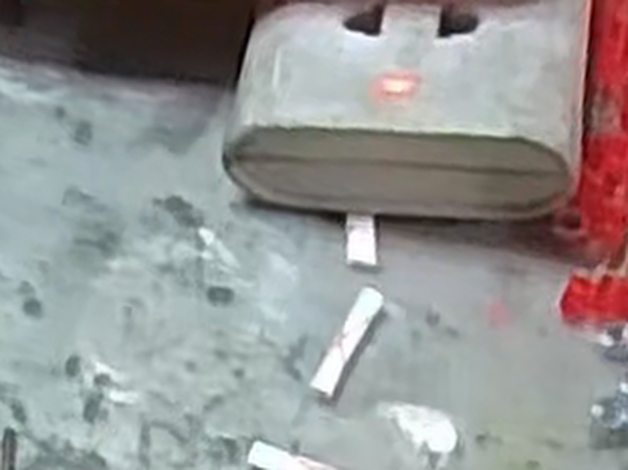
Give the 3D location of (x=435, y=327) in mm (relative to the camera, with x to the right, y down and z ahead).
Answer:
(22, 17, 285)

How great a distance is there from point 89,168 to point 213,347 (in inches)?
1.86

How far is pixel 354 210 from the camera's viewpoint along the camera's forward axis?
292 mm

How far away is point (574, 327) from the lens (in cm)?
28.7

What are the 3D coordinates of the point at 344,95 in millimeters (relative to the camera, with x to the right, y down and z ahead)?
(5, -25, 277)

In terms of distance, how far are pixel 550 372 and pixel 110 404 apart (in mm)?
80

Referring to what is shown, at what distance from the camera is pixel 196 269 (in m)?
0.288

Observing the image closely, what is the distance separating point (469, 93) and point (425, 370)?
50 millimetres

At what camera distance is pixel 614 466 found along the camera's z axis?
27.1cm

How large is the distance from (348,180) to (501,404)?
0.049m

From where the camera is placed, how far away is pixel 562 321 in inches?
11.32

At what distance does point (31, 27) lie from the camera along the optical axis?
316mm

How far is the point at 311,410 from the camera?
27.2 cm

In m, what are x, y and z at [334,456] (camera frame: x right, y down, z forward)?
(0.004, 0.039, 0.267)

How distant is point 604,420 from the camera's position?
0.904 feet

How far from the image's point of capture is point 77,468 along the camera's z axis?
0.263 m
